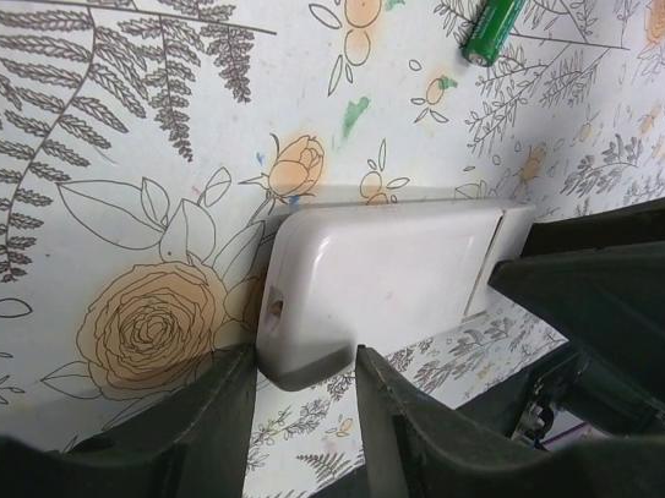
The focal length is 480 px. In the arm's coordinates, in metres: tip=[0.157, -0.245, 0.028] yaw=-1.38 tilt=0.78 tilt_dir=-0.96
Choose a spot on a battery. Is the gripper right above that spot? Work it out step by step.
Battery: at (494, 29)
Spot straight below the gripper: (304, 356)
Error right in the picture ≈ 0.077 m
Error up in the picture ≈ 0.085 m
Picture right, in the arm's axes = (cos(yaw), sin(yaw)) = (cos(-1.38), sin(-1.38)) = (0.190, -0.982)
Picture up, in the arm's axes = (-sin(yaw), cos(yaw)) = (0.982, 0.190)
Move = error right · picture right + error up · picture up = 0.077 · (0.190, -0.982) + 0.085 · (0.982, 0.190) = (0.098, -0.059) m
Target = tip + move = (0.157, -0.245) + (0.098, -0.059) = (0.255, -0.304) m
Distance to move = √(0.098² + (-0.059)²) = 0.114 m
Lined up (within 0.02 m)? 0.114 ≥ 0.02, so no
